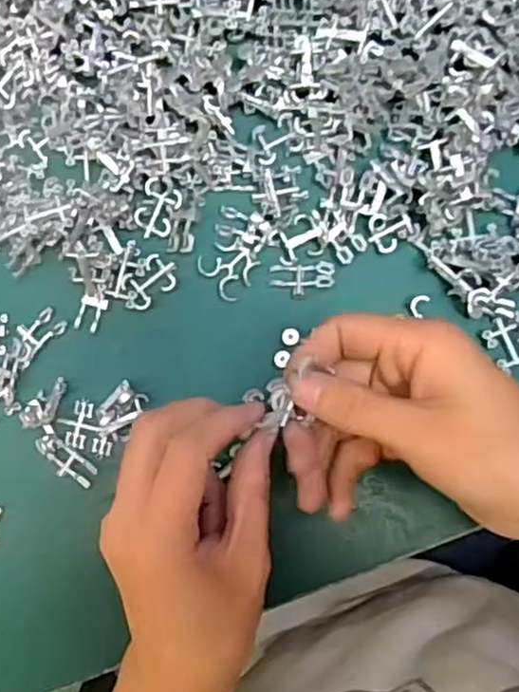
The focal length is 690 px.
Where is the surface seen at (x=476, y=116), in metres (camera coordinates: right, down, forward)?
(0.105, -0.112, 0.368)

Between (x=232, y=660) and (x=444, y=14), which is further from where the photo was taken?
(x=444, y=14)

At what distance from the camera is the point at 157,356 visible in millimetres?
361

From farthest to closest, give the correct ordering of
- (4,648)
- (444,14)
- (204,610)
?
(444,14) > (4,648) > (204,610)

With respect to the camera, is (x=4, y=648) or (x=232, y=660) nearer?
(x=232, y=660)

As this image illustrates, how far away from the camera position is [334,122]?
373 mm

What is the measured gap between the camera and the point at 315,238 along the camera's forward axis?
372 millimetres

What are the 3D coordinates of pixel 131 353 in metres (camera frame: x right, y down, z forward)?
(-0.069, 0.005, 0.360)

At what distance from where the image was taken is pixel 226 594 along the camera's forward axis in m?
0.248

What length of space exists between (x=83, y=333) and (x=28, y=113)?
0.122m

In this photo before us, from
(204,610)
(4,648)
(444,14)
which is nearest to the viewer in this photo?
(204,610)

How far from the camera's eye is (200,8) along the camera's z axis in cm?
37.4

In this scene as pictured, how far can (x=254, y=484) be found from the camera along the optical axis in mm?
267

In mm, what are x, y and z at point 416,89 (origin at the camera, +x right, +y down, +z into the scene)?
(76, -128, 372)

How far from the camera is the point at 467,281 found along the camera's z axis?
370mm

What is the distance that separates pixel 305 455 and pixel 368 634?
119 mm

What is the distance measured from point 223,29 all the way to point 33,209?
0.137 m

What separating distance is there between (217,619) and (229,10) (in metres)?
0.302

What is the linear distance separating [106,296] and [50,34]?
13.5 cm

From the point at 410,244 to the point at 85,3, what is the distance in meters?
0.205

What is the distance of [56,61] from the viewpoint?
0.363 metres

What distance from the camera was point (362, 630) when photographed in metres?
0.343

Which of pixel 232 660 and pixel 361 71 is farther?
pixel 361 71
